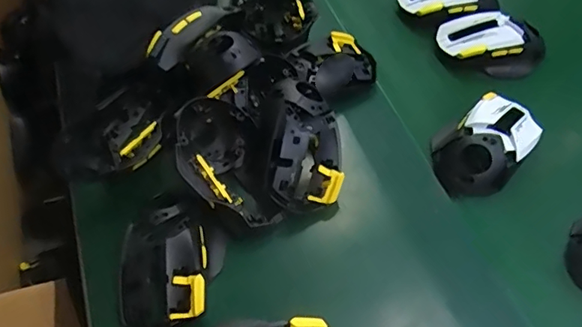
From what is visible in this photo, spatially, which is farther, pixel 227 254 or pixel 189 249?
pixel 227 254

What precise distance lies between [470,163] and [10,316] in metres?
0.45

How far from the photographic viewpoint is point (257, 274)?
15.33 inches

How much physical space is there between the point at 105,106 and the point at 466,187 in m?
0.32

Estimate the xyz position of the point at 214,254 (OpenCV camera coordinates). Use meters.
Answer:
(-0.060, 0.071, 0.392)

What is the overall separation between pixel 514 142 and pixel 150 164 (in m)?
0.32

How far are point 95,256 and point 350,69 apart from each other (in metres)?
0.28

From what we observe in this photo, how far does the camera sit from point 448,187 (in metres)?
0.44

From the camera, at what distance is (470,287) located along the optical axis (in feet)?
1.27

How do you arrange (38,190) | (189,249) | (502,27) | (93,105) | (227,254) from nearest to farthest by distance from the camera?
1. (189,249)
2. (227,254)
3. (93,105)
4. (502,27)
5. (38,190)

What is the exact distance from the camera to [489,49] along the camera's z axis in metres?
0.50

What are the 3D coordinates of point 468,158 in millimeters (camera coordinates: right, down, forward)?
(152, -4, 432)

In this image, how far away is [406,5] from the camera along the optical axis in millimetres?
560

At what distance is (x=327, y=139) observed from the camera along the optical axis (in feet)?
1.34

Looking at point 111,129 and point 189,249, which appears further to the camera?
point 111,129

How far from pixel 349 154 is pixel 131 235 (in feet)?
0.64

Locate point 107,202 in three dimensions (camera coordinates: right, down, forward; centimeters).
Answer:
(-15.3, 3.3, 42.1)

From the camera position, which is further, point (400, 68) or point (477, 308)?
point (400, 68)

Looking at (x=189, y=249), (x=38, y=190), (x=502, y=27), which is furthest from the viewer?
(x=38, y=190)

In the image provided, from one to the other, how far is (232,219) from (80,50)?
200 millimetres

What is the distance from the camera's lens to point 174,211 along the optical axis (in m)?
0.38

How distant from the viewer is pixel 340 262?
1.299 ft

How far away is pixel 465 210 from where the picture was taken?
0.43 meters
